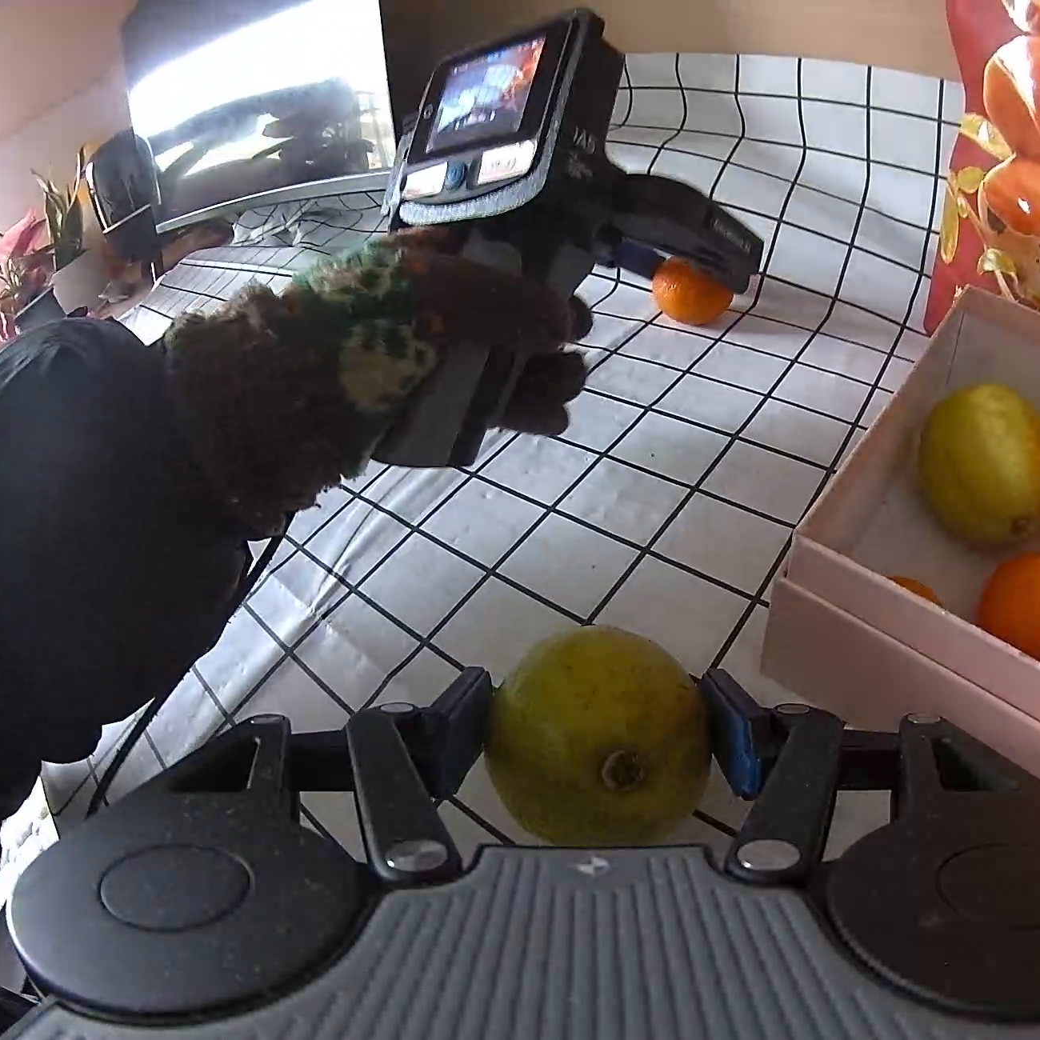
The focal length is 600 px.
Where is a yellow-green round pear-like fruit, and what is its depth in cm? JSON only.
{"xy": [599, 737], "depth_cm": 10.5}
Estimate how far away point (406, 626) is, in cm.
22.5
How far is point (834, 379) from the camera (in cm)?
29.1
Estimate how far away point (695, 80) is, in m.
0.33
